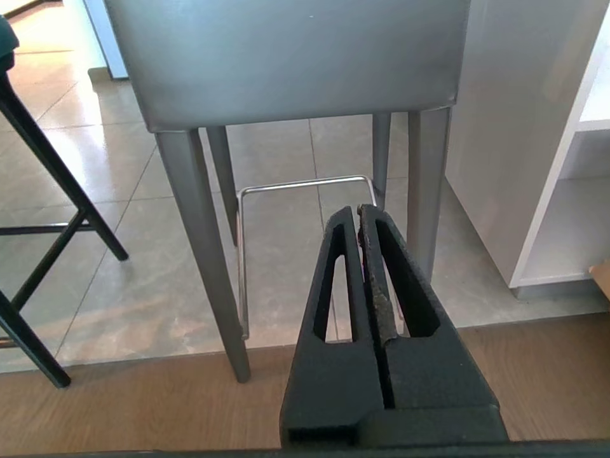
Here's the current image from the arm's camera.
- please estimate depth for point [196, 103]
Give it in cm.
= 47.7
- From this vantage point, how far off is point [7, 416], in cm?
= 81.1
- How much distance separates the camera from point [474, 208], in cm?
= 95.5
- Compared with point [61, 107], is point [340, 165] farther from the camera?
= Nope.
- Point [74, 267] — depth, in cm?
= 112.4
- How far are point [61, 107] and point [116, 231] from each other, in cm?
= 110.5
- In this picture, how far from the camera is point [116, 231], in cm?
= 123.1
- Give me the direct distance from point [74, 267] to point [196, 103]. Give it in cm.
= 85.0
